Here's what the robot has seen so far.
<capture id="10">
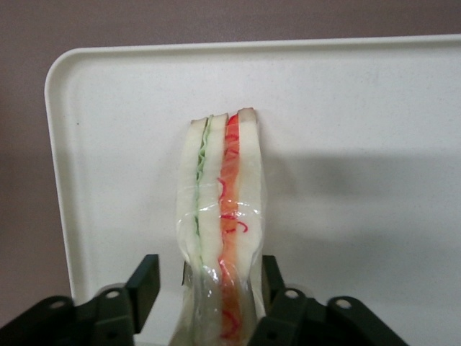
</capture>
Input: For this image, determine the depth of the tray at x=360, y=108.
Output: 0.180 metres
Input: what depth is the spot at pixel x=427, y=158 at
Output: 0.179 metres
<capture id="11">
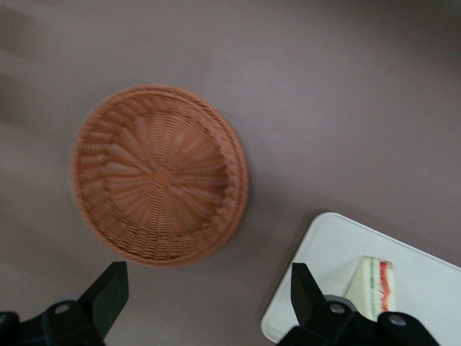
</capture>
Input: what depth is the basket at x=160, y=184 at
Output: 0.486 metres
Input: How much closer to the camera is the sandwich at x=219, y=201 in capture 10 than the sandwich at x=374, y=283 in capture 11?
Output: 0.315 metres
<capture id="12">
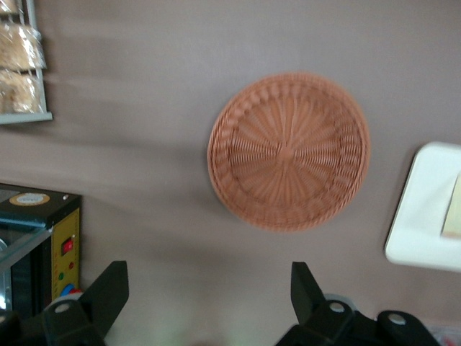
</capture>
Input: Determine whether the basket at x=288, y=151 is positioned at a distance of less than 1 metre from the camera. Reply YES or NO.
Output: YES
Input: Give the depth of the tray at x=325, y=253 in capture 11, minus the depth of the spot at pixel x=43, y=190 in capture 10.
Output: 0.237 metres
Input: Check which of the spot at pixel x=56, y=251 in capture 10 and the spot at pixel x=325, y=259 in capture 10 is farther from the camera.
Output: the spot at pixel x=56, y=251 in capture 10
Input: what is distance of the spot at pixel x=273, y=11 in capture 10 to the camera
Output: 0.178 metres
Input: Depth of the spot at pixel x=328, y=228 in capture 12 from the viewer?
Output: 0.605 metres
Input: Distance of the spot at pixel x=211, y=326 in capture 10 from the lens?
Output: 0.134 metres
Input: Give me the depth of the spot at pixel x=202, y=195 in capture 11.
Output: 0.478 metres
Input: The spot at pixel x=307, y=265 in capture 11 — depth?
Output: 0.481 metres
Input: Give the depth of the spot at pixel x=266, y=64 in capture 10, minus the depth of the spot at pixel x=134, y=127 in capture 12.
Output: -0.360 metres
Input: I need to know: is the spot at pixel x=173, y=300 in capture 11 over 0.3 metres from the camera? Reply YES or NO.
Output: YES
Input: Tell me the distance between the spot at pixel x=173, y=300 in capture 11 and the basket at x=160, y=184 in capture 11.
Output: 0.226 metres
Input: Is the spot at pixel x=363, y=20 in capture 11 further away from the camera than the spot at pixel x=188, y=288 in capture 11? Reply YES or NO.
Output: NO
